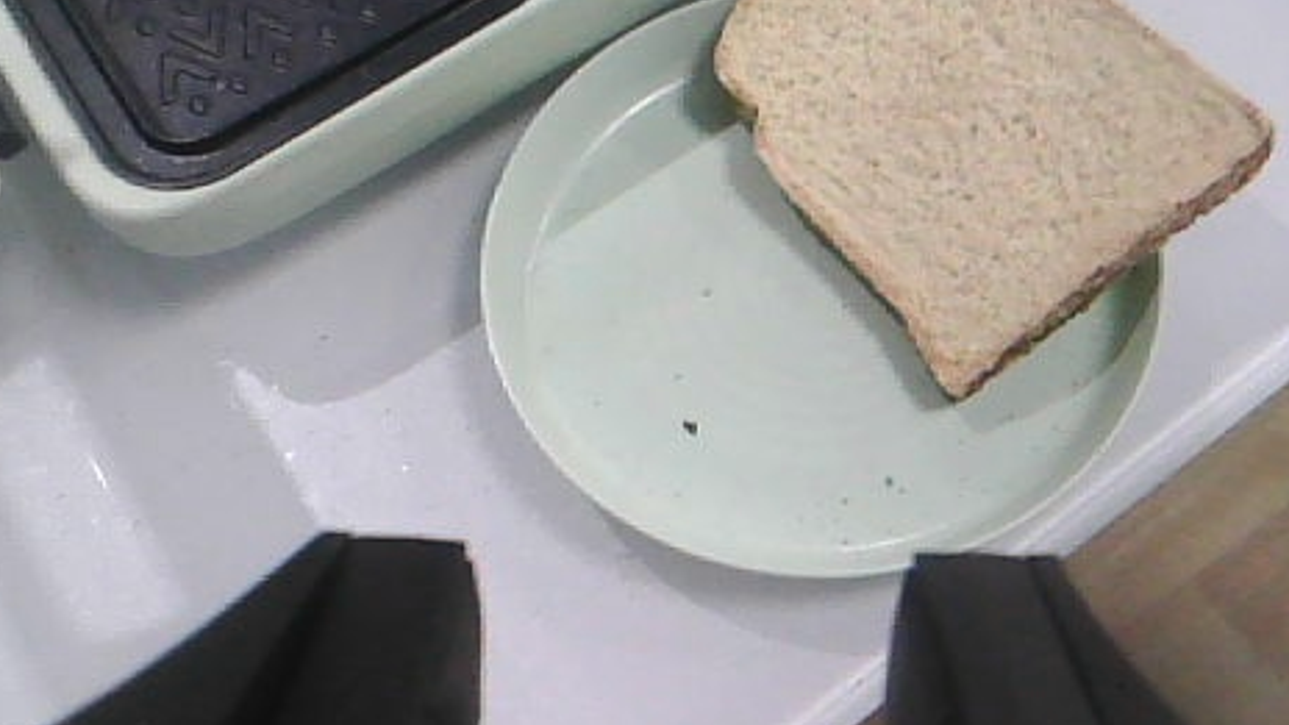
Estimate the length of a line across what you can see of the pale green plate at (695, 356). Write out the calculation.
Real size ≈ 17.6 cm
Opposite edges: (513, 158), (1053, 490)
Size in pixels = √((1053 − 513)² + (490 − 158)²) = 634 px
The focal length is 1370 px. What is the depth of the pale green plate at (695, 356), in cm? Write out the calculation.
Depth = focal length × real size ÷ size in pixels = 1370 × 17.6 ÷ 634 = 38.0 cm
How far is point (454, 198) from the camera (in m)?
0.415
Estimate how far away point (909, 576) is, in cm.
11.2
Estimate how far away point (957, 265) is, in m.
0.381
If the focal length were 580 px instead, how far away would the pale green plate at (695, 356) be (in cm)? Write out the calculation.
Depth = focal length × real size ÷ size in pixels = 580 × 17.6 ÷ 634 = 16.1 cm
